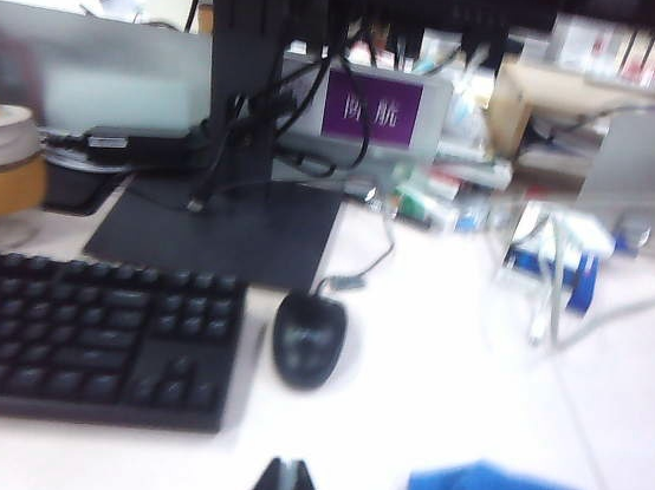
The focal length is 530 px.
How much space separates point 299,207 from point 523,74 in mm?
421

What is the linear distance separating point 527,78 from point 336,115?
1.100 ft

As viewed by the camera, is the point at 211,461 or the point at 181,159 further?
the point at 181,159

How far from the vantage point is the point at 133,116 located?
674mm

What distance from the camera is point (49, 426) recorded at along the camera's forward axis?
36.5cm

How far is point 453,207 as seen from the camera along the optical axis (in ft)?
2.284

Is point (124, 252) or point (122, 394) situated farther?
point (124, 252)

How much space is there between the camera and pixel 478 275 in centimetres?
59.0

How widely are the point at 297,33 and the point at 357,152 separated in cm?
17.6

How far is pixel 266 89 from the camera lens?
0.567 metres

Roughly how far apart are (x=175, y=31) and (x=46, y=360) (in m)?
0.402

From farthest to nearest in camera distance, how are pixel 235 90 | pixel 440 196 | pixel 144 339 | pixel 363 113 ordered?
pixel 440 196, pixel 363 113, pixel 235 90, pixel 144 339

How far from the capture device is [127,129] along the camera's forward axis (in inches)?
25.65

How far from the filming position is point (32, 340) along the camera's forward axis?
0.384 m

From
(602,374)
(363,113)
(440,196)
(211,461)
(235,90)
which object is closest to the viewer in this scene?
(211,461)

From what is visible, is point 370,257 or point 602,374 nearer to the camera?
point 602,374

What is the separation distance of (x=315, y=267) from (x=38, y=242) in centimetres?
27.0

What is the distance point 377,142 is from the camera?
0.662m

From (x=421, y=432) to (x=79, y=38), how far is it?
1.857 feet

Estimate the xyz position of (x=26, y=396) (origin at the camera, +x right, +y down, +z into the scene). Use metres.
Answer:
(-0.196, 0.099, 0.356)

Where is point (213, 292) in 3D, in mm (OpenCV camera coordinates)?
(-94, 39, 445)

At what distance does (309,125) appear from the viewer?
25.70 inches

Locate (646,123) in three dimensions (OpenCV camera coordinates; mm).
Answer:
(380, -145, 637)
